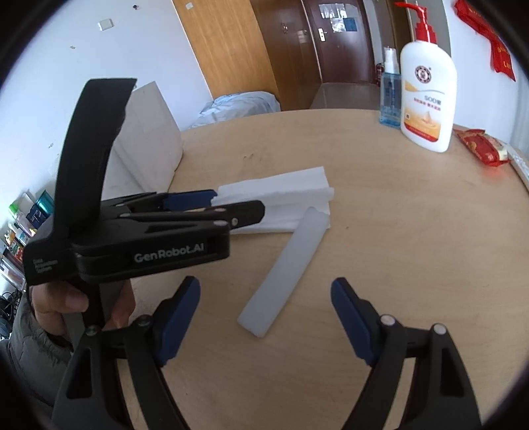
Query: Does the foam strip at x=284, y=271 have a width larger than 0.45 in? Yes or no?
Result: Yes.
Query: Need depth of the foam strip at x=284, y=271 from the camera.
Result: Depth: 0.142 m.
